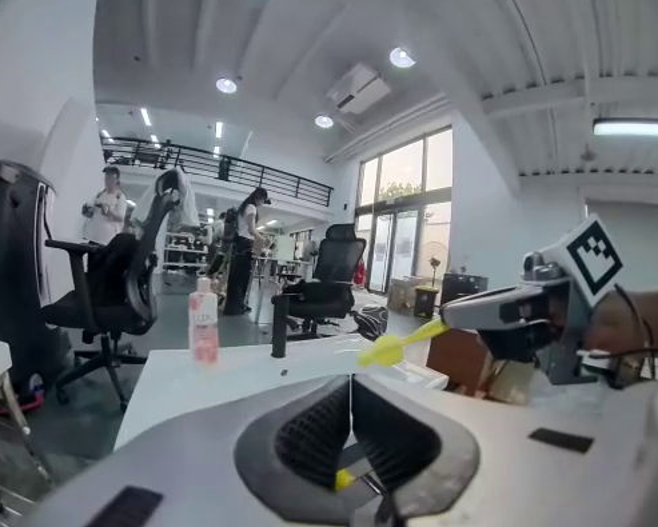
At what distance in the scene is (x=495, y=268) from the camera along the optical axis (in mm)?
2637

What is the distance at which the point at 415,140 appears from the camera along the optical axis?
469.1cm

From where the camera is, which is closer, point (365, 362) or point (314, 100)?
point (365, 362)

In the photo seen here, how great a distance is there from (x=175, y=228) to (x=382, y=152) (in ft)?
20.315

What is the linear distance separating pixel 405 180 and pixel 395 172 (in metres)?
0.495

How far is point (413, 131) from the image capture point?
454.2cm

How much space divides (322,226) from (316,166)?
2.103 metres

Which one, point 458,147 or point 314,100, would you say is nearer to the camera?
point 458,147

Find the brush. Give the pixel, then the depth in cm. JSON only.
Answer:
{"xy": [394, 343], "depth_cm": 19.9}

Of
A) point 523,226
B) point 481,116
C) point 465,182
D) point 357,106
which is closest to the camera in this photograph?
point 481,116

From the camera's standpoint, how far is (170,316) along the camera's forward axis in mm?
2012

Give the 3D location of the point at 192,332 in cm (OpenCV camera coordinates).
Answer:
(-32.5, 16.1, 41.4)

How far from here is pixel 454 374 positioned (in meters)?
1.047

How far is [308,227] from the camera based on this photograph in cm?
726.9

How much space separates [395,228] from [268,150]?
453.8 cm

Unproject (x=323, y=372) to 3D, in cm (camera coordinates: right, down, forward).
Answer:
(-2.0, 33.5, 56.3)

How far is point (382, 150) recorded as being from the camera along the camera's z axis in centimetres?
557.9

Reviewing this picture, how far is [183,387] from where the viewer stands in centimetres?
32.8
